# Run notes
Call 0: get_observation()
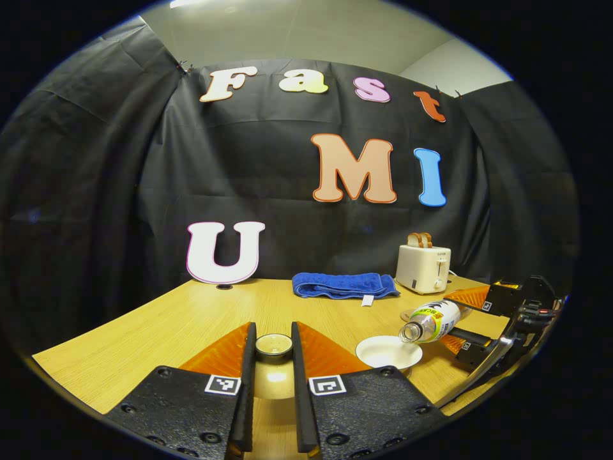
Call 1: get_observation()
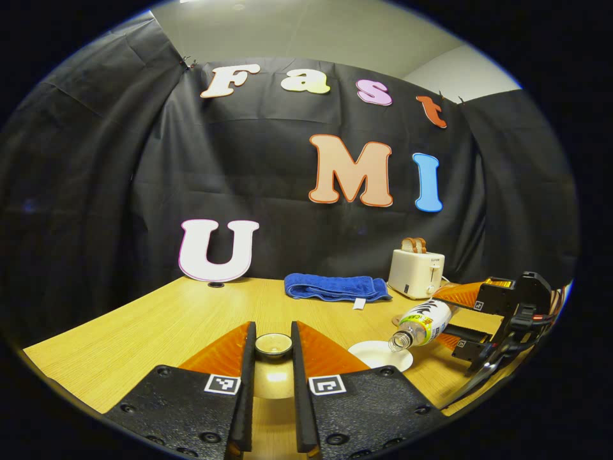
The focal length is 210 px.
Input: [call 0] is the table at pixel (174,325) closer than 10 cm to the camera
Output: Nope.
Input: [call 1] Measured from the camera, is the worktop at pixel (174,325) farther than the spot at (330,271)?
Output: Nope.
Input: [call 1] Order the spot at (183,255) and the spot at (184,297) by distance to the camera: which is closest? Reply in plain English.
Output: That would be the spot at (184,297).
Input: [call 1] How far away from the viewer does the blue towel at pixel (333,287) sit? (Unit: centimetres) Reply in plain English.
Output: 64.3 cm.
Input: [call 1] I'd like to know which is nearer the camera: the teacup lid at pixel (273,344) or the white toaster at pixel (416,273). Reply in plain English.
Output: The teacup lid.
